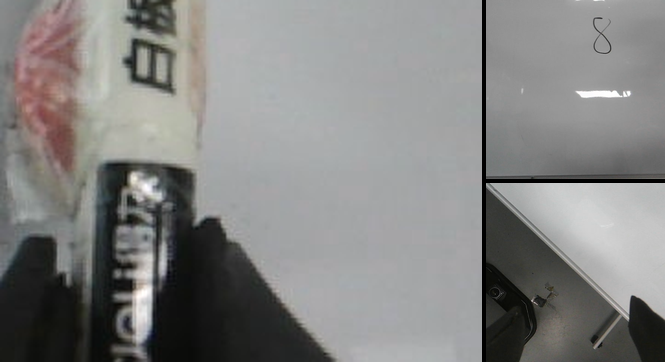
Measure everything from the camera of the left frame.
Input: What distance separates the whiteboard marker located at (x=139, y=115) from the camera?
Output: 4.6 in
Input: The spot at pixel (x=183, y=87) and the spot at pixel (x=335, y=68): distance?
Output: 2.1 in
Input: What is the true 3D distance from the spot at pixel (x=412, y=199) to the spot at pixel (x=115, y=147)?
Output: 3.2 in
